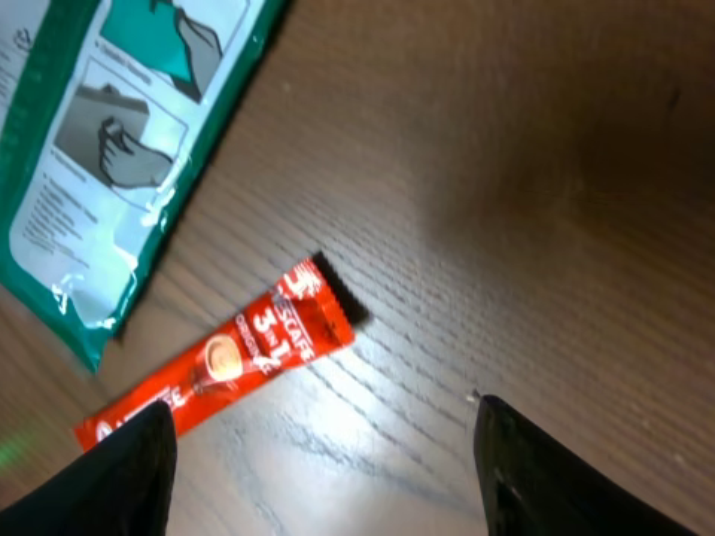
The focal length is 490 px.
<question>Say the depth of the spot at x=575, y=130. Report lengths in inches.</question>
<answer>5.8</answer>
<question>Has the spot at x=677, y=238 got more than 3.6 inches of space between it and the camera?</question>
<answer>yes</answer>
<question>What's the depth to the spot at x=331, y=478? Report lengths in inches.</question>
<answer>7.5</answer>
<question>Compute the depth of the spot at x=477, y=103 in camera coordinates. Report lengths in inches.</question>
<answer>6.0</answer>
<question>Range to the spot at x=236, y=215? Report lengths in inches.</question>
<answer>7.2</answer>
<question>The spot at x=30, y=224 or the spot at x=522, y=274: which one is farther away from the camera?</question>
<answer>spot at x=30, y=224</answer>
<question>Give an estimate of the distance between the spot at x=331, y=478 and the spot at x=677, y=238. Report lengths in inches.</question>
<answer>5.7</answer>
